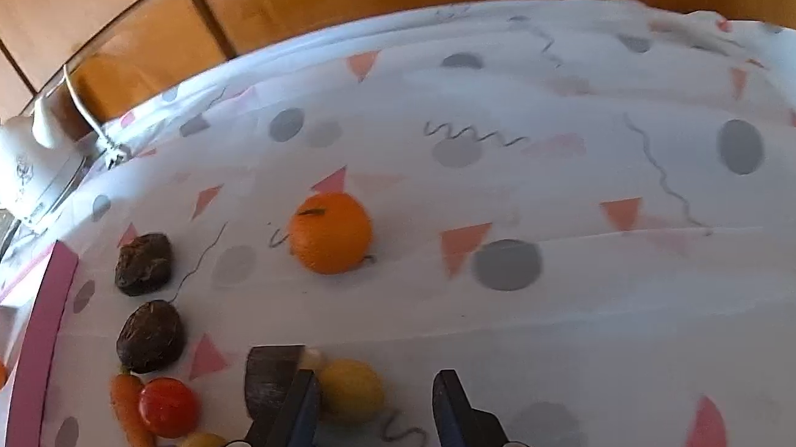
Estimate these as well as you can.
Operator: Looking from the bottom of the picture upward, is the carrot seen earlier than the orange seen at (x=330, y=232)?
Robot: yes
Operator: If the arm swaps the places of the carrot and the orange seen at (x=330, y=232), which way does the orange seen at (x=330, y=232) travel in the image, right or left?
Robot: left
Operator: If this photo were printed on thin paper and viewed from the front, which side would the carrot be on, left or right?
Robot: left
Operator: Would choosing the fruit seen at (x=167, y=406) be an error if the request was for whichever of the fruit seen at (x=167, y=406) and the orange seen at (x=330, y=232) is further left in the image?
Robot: no
